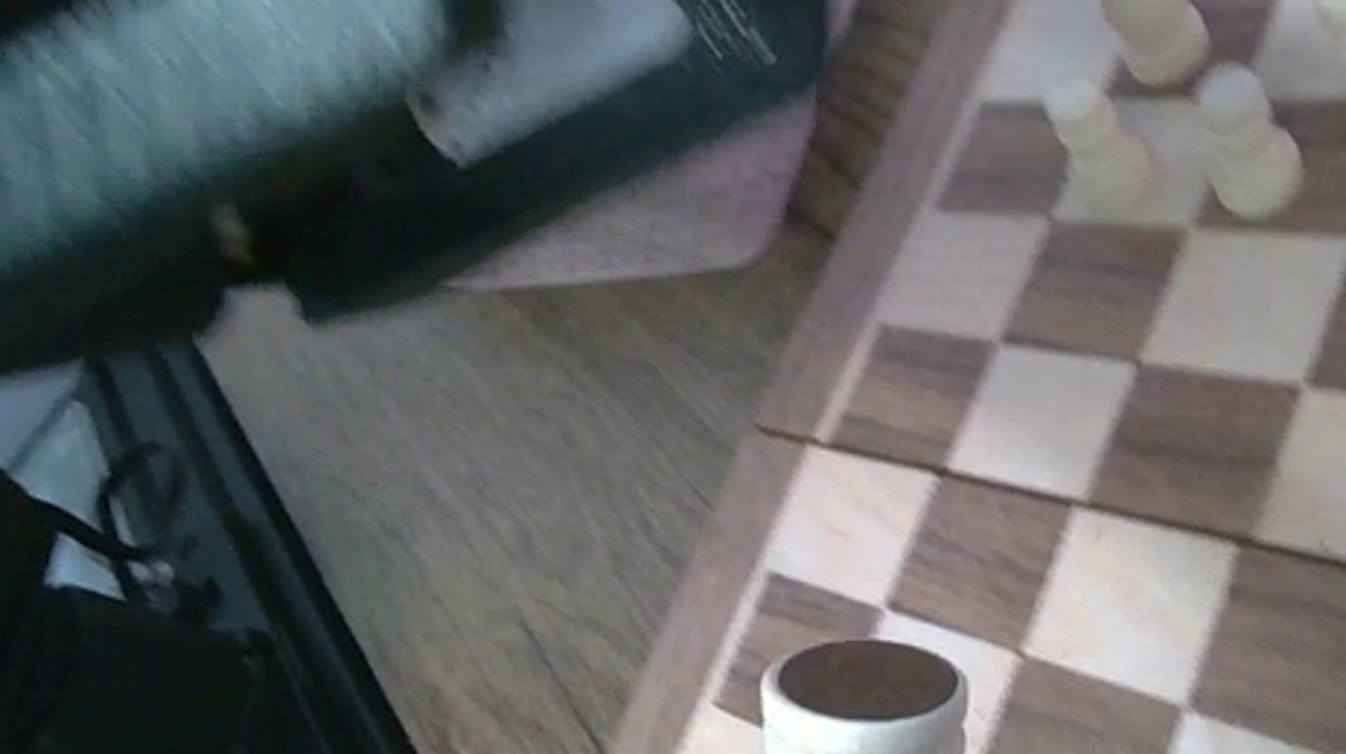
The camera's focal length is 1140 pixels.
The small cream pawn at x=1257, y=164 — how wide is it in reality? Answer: 0.014 m
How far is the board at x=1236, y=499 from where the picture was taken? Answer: 0.189 m
